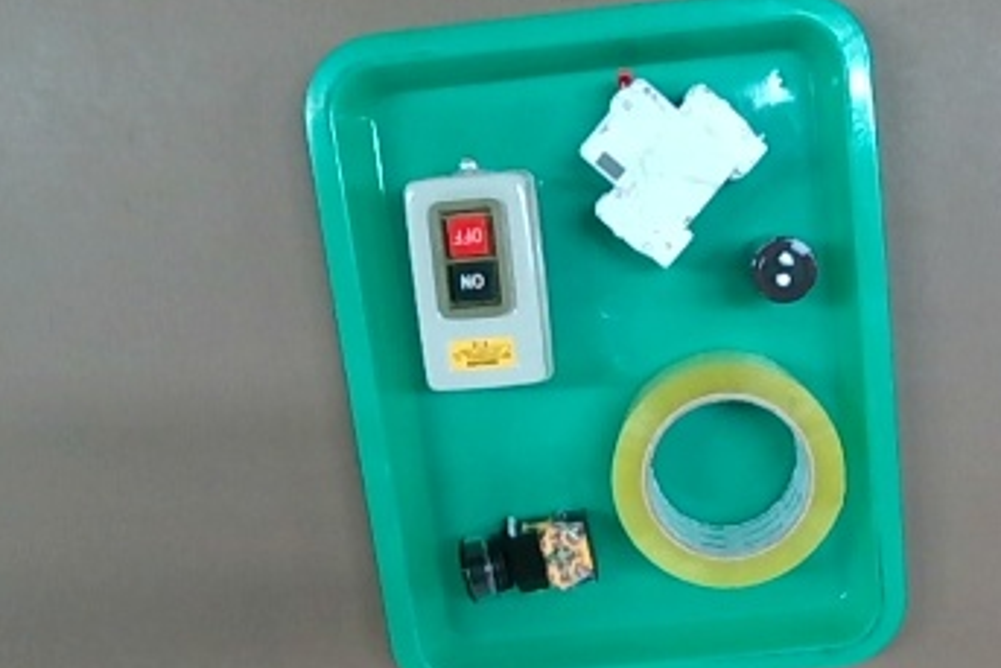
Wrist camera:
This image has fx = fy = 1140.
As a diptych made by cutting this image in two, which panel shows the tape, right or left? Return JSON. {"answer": "right"}
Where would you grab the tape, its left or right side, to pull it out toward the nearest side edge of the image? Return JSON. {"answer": "right"}
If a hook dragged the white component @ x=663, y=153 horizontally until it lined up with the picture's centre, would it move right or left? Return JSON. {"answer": "left"}
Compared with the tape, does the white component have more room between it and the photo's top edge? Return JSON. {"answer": "no"}
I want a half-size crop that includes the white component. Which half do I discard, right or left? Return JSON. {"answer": "left"}
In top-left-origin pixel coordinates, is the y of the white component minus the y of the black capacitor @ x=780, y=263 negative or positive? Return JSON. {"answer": "negative"}
